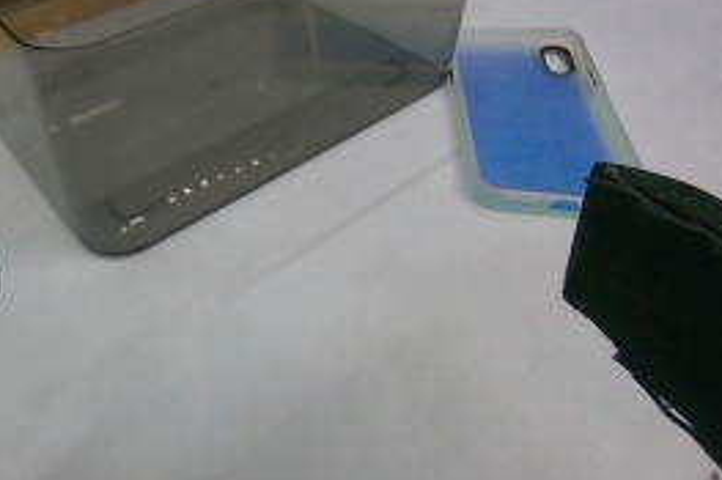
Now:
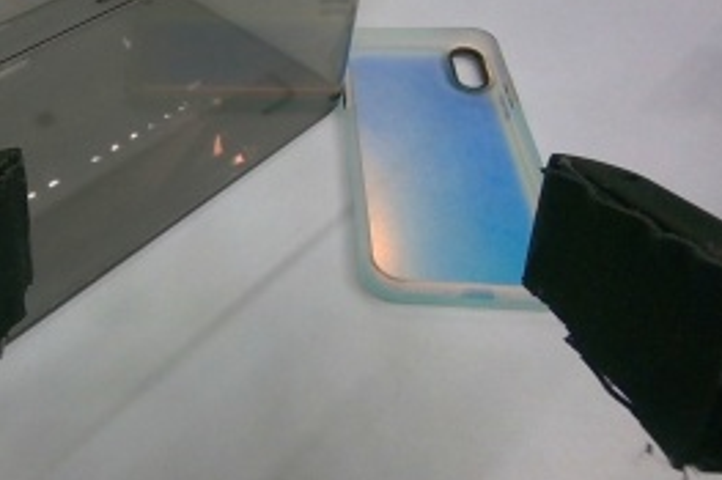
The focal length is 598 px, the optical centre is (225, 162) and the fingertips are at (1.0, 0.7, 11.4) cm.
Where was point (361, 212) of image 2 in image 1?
[468, 149]
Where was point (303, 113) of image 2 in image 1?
[417, 86]
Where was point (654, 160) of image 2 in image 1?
out of view
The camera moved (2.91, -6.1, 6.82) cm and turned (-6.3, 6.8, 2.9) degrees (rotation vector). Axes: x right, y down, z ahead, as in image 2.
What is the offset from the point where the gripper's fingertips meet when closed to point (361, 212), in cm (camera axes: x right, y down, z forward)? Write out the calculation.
Match in image 1: (468, 149)
Lens distortion: small
Without the rotation = (468, 149) rotated by (6.3, -6.8, -2.9) degrees = (388, 74)
Parallax in y = 74 - 212 = -138 px
Pixels from centre = 74 - 162 = -88 px
Depth = (focal length * move down - pixels from centre * move ahead) / parallax = (598 * (-6.1) - (-88) * 6.82) / (-138) = (-3647.8 - (-600.16)) / (-138) = -3047.64 / (-138) = 22.1 cm
Right of the camera = (x - centre x) * depth / focal length = (361 - 225) * 22.1 / 598 = 5.0 cm
Down from the camera = (y - centre y) * depth / focal length = (212 - 162) * 22.1 / 598 = 1.8 cm
Offset = (right, down, depth) - fingertips = (5.0, 1.8, 22.1) - (1.0, 0.7, 11.4) = (4.0, 1.1, 10.7) cm
Between the fingers? no
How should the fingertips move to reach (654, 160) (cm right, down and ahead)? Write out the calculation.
Match in image 1: out of view, so can't triangulate
Estimated depth ~ 24.5 cm
Right of the camera ~ 17.8 cm
Down from the camera ~ -0.1 cm
Offset = (right, down, depth) - fingertips = (17.8, -0.1, 24.5) - (1.0, 0.7, 11.4) = (16.8, -0.8, 13.1) cm
Between the fingers? no
